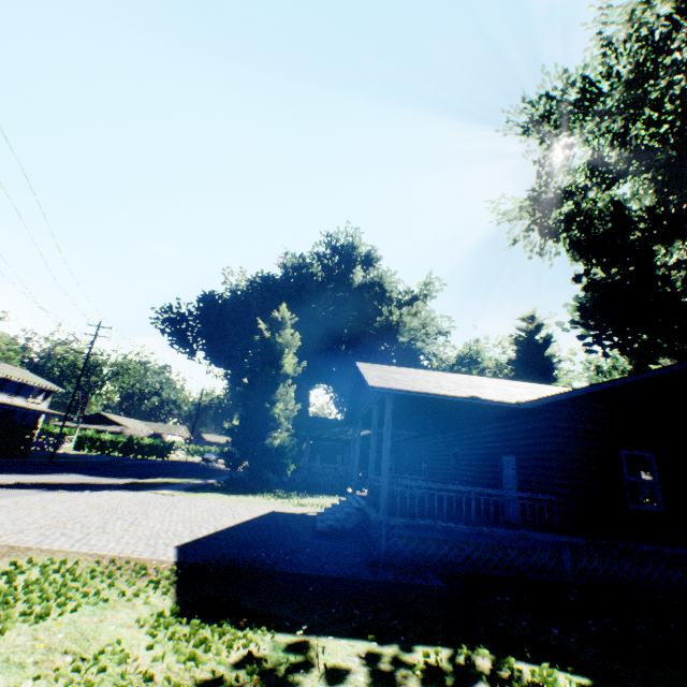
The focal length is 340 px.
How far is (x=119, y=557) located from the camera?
7238mm

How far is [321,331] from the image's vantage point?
146ft

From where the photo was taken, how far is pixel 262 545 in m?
9.32

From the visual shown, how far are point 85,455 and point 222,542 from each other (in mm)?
43288

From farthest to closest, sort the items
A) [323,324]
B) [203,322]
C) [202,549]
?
[203,322]
[323,324]
[202,549]

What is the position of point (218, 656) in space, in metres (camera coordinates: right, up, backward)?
(-1.52, -3.80, -4.17)

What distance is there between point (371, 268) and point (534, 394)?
47.1 meters

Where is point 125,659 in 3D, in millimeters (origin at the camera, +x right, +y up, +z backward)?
(-2495, -3611, -3924)

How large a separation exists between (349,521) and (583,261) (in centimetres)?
2056

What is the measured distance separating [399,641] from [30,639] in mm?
4735

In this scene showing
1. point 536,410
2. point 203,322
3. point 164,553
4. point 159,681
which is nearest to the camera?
point 159,681

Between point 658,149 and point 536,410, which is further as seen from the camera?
point 658,149

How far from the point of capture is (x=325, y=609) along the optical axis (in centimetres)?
581

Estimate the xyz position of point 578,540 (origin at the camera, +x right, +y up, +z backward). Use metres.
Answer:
(6.31, -5.30, -9.24)

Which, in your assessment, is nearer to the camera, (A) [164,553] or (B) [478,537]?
(A) [164,553]

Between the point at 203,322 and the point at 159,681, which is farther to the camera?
the point at 203,322

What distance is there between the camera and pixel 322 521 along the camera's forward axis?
515 inches

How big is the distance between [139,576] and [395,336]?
45909 millimetres

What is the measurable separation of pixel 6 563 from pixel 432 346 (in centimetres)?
4491

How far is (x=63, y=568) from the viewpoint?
618 centimetres

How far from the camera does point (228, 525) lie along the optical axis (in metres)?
11.4

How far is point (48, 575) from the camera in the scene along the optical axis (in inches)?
226

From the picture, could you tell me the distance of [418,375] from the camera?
1372cm
